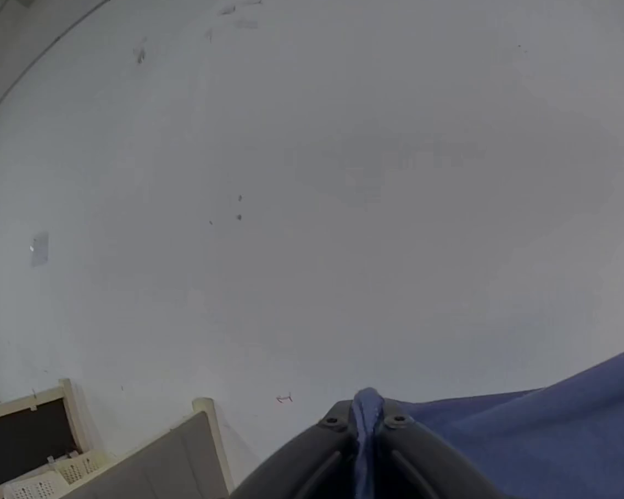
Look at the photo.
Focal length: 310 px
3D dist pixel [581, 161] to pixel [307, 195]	83.9 centimetres
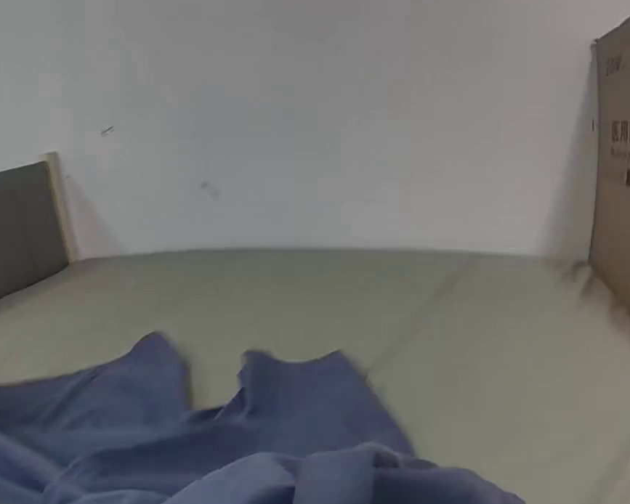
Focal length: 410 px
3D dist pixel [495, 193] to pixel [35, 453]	92.3 centimetres
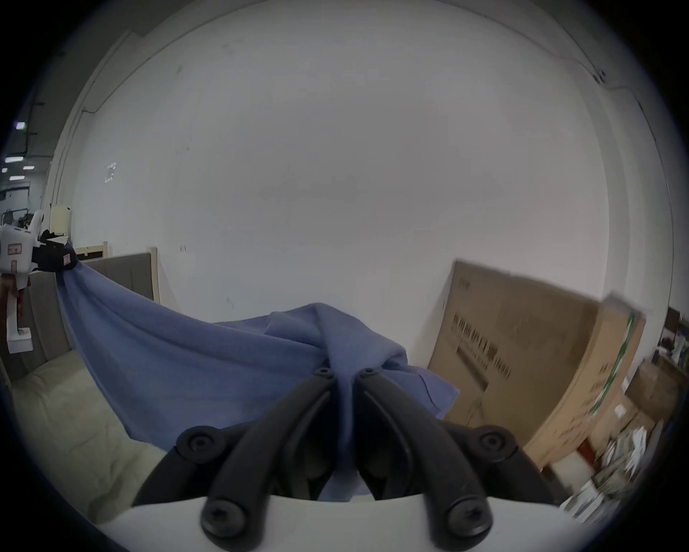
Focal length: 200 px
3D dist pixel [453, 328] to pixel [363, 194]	61.3 centimetres
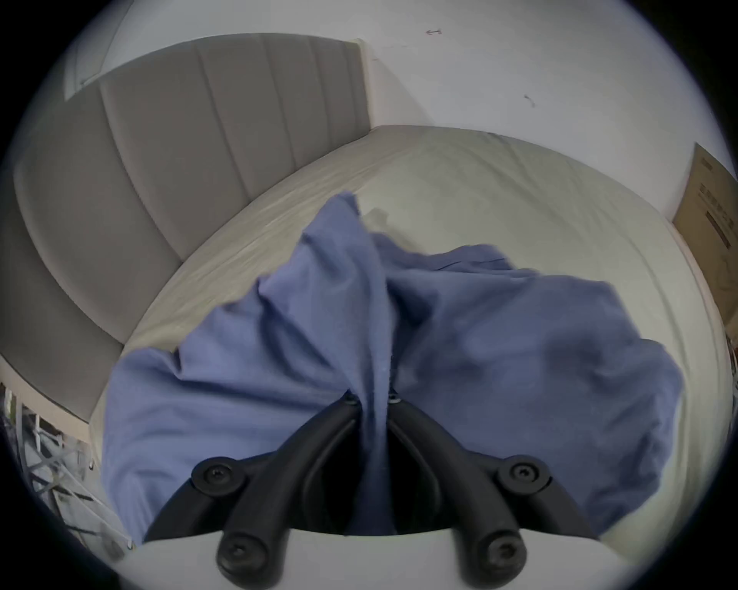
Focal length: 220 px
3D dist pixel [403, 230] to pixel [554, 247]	20.7 centimetres
